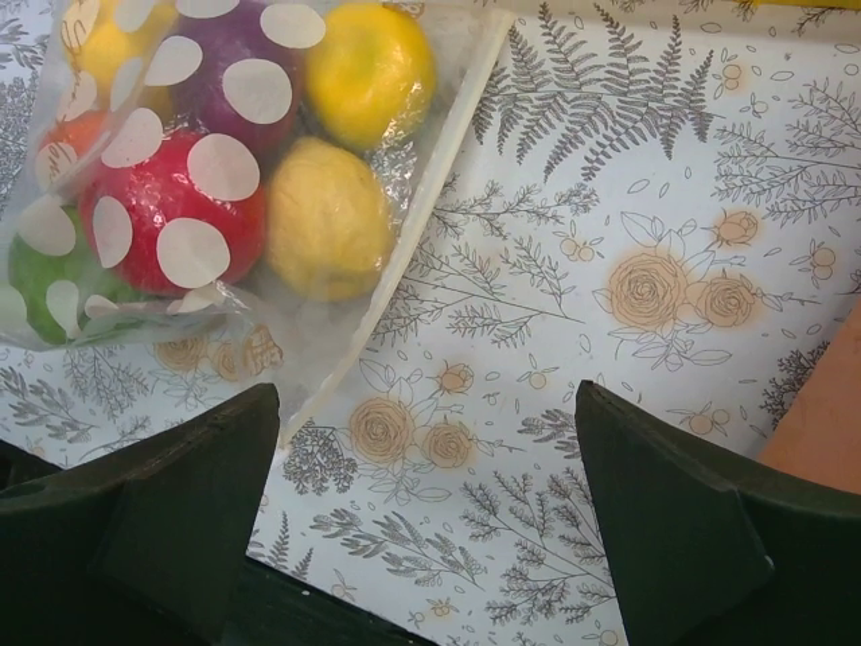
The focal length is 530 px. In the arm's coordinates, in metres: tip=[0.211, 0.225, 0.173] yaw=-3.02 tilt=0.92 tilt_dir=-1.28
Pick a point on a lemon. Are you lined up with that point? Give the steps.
Lemon: at (371, 70)
Spot straight below the gripper: (489, 371)
Gap right in the picture ~ -0.051 m
Gap up in the picture ~ 0.150 m
Picture right, in the arm's axes = (cos(yaw), sin(yaw)) = (cos(-3.02), sin(-3.02)) = (-0.993, -0.121)
Picture up, in the arm's axes = (-sin(yaw), cos(yaw)) = (0.121, -0.993)
Move = gap right * picture right + gap up * picture up = -0.051 * (-0.993, -0.121) + 0.150 * (0.121, -0.993) = (0.069, -0.143) m
Goal = tip + move = (0.211, 0.225) + (0.069, -0.143) = (0.280, 0.082) m
Length of the move = sqrt(0.069**2 + (-0.143)**2) = 0.159 m
Lined up (within 0.02 m)? 0.159 >= 0.02, so no
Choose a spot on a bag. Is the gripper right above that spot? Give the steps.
Bag: at (232, 178)
Spot straight below the gripper: (489, 371)
Gap right in the picture ~ -0.101 m
Gap up in the picture ~ 0.088 m
Picture right, in the arm's axes = (cos(yaw), sin(yaw)) = (cos(-3.02), sin(-3.02)) = (-0.993, -0.121)
Picture up, in the arm's axes = (-sin(yaw), cos(yaw)) = (0.121, -0.993)
Move = gap right * picture right + gap up * picture up = -0.101 * (-0.993, -0.121) + 0.088 * (0.121, -0.993) = (0.111, -0.075) m
Goal = tip + move = (0.211, 0.225) + (0.111, -0.075) = (0.322, 0.150) m
Length of the move = sqrt(0.111**2 + (-0.075)**2) = 0.134 m
Lined up (within 0.02 m)? 0.134 >= 0.02, so no
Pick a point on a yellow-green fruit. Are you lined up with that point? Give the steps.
Yellow-green fruit: at (330, 241)
Spot straight below the gripper: (489, 371)
Gap right in the picture ~ -0.069 m
Gap up in the picture ~ 0.065 m
Picture right, in the arm's axes = (cos(yaw), sin(yaw)) = (cos(-3.02), sin(-3.02)) = (-0.993, -0.121)
Picture up, in the arm's axes = (-sin(yaw), cos(yaw)) = (0.121, -0.993)
Move = gap right * picture right + gap up * picture up = -0.069 * (-0.993, -0.121) + 0.065 * (0.121, -0.993) = (0.076, -0.056) m
Goal = tip + move = (0.211, 0.225) + (0.076, -0.056) = (0.287, 0.169) m
Length of the move = sqrt(0.076**2 + (-0.056)**2) = 0.094 m
Lined up (within 0.02 m)? 0.094 >= 0.02, so no
